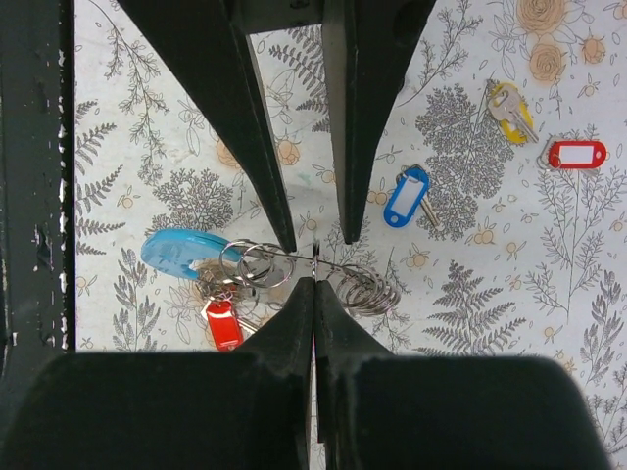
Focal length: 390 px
1. Pushing the blue tag near column 412, row 188 over toward the red tag near column 566, row 154: left or right, camera view?
right
2. If a vertical line is drawn on the image halfway between the red tag near column 566, row 154 and the blue tag near column 412, row 188, is the blue tag near column 412, row 188 to its right or left?
left
